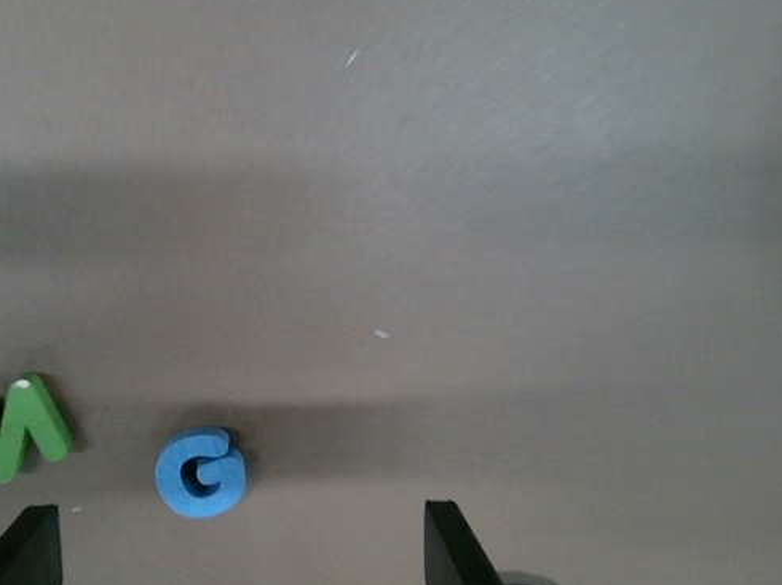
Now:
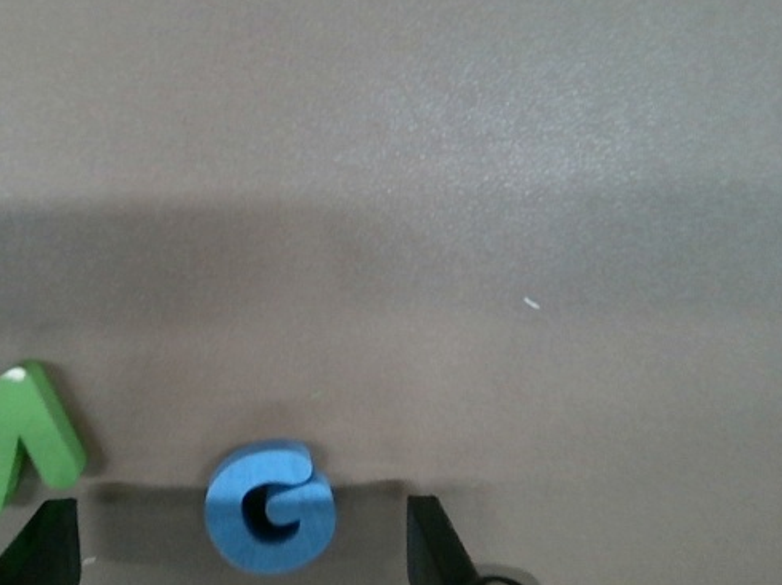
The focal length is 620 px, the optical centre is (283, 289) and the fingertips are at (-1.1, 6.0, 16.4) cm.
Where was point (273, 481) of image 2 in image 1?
[201, 455]
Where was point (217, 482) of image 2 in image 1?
[163, 455]
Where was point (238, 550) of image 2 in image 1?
[178, 501]
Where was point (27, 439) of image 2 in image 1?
[31, 427]
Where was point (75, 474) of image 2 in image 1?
[65, 451]
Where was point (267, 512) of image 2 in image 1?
[198, 476]
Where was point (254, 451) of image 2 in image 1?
[189, 435]
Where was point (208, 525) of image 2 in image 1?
[157, 484]
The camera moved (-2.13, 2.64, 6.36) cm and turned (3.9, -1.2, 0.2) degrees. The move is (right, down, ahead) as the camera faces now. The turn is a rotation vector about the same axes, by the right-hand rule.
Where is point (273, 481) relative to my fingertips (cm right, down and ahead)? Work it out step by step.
Same point in image 1: (201, 455)
Lens distortion: small
Corrected for the turn = (201, 455) rotated by (-3.9, 1.2, -0.2) degrees = (213, 501)
Disparity in x = 213 - 273 = -60 px
Pixels from centre = 213 - 283 = -70 px
Depth = (focal length * move right - pixels from centre * move ahead) / disparity = (620 * (-2.13) - (-70) * 6.36) / (-60) = (-1320.6 - (-445.2)) / (-60) = -875.4 / (-60) = 14.6 cm
Right of the camera = (x - centre x) * depth / focal length = (273 - 283) * 14.6 / 620 = -0.2 cm
Down from the camera = (y - centre y) * depth / focal length = (481 - 289) * 14.6 / 620 = 4.5 cm
From the fingertips = (right, down, depth) - fingertips = (-0.2, 4.5, 14.6) - (-1.1, 6.0, 16.4) = (0.9, -1.5, -1.8) cm
Between the fingers? maybe
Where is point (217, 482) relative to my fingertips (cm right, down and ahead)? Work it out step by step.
Same point in image 1: (163, 455)
Lens distortion: small
Corrected for the turn = (163, 455) rotated by (-3.9, 1.2, -0.2) degrees = (175, 501)
Disparity in x = 175 - 217 = -42 px
Pixels from centre = 175 - 283 = -108 px
Depth = (focal length * move right - pixels from centre * move ahead) / disparity = (620 * (-2.13) - (-108) * 6.36) / (-42) = (-1320.6 - (-686.88)) / (-42) = -633.72 / (-42) = 15.1 cm
Right of the camera = (x - centre x) * depth / focal length = (217 - 283) * 15.1 / 620 = -1.6 cm
Down from the camera = (y - centre y) * depth / focal length = (482 - 289) * 15.1 / 620 = 4.7 cm
From the fingertips = (right, down, depth) - fingertips = (-1.6, 4.7, 15.1) - (-1.1, 6.0, 16.4) = (-0.5, -1.3, -1.3) cm
Between the fingers? maybe
